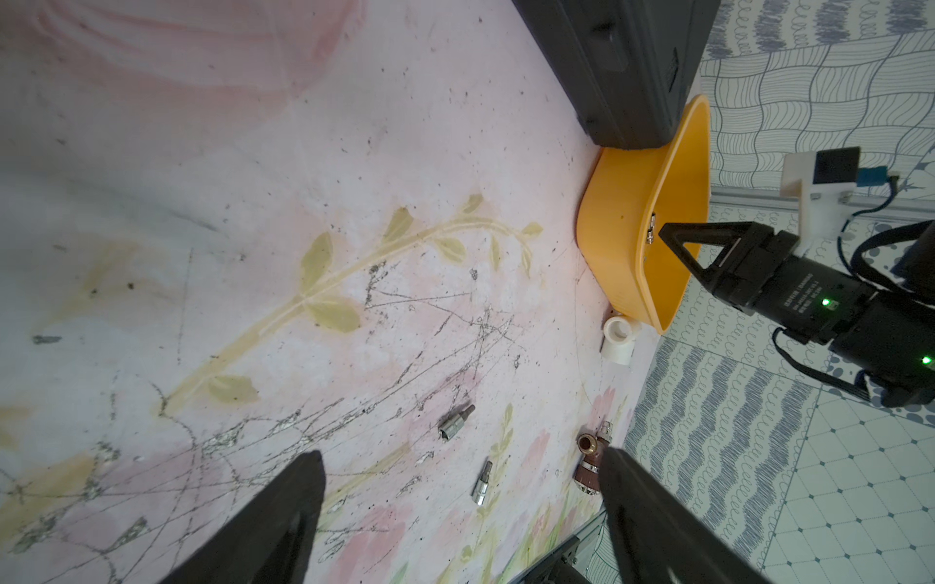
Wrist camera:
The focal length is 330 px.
From the fingertips, how far forward (along the gripper axis) is the black case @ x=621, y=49 (inches)? Reply in plain English.
6.1 in from the fingertips.

From the fingertips, how far forward (along the gripper axis) is the shallow yellow plastic storage box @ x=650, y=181 (inches)? Reply in plain English.
7.9 in from the fingertips.

Compute the x-y correction (tool frame, no approach) needed to point the gripper at the shallow yellow plastic storage box. Answer in inches. Reply in plain English.
Correction is 5.8 in right and 1.6 in up.

Is the black case sitting left or right of the fingertips? Reply in plain English.
Should be right.

